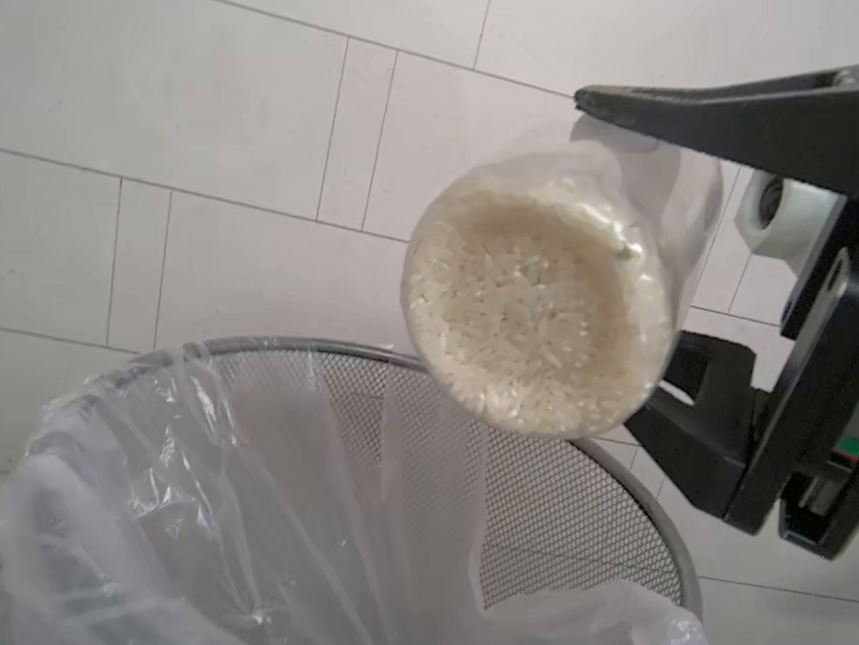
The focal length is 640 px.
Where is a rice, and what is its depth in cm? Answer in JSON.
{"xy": [539, 307], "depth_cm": 14.1}
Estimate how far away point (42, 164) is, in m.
0.487
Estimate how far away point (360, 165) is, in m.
0.510
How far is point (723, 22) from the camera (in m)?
0.502
